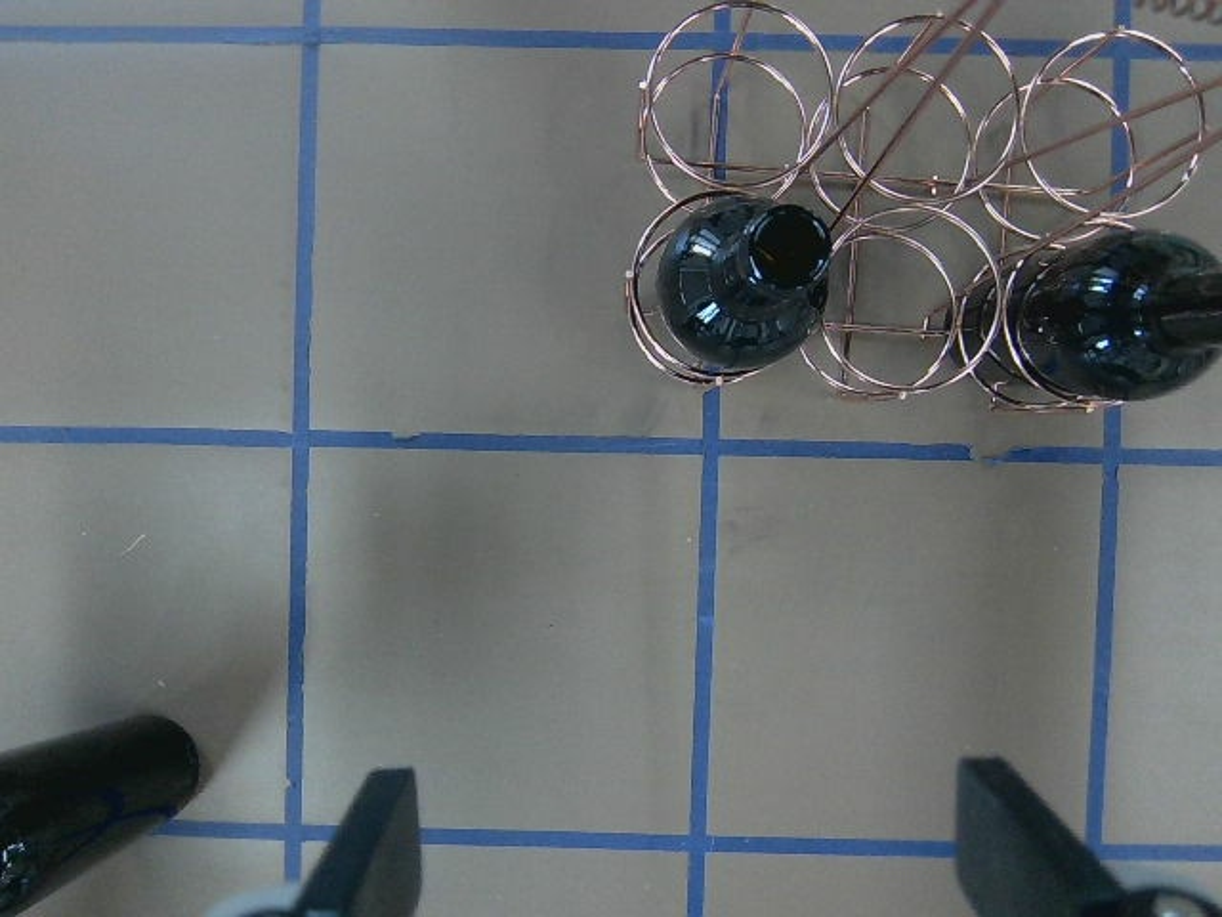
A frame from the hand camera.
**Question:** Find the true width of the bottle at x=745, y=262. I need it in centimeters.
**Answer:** 6.8 centimeters

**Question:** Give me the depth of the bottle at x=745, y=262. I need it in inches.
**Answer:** 10.7 inches

